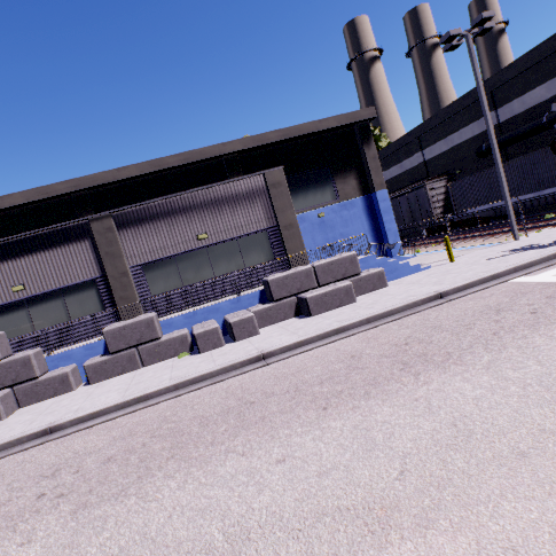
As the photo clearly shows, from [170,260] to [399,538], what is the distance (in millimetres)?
14566

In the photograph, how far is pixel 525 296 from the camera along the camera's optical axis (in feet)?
33.1

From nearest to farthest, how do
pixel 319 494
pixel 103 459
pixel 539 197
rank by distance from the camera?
1. pixel 319 494
2. pixel 103 459
3. pixel 539 197

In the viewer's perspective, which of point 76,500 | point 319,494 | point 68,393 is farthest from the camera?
point 68,393

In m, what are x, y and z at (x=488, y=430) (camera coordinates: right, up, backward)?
(2.64, -1.94, -4.79)

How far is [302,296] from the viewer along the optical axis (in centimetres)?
1429

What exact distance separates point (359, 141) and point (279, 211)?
1347 centimetres

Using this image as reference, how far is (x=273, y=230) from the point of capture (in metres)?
17.4

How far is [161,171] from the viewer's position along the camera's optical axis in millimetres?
23473

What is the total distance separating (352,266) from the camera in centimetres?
1548

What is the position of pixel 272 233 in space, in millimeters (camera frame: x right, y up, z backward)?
(-342, 2070, -17417)

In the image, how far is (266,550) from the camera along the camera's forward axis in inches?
145

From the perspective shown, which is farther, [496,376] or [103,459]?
[103,459]

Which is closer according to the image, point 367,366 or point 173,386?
point 367,366

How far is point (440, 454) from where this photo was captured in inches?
179

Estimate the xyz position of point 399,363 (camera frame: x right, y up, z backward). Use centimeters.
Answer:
(248, -180, -776)

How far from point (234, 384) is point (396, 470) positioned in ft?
18.1

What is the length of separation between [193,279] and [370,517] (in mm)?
13882

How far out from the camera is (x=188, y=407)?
8.52m

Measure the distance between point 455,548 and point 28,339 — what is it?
1508 centimetres

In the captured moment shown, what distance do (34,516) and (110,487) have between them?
1206 mm

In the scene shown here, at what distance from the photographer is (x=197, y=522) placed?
438cm
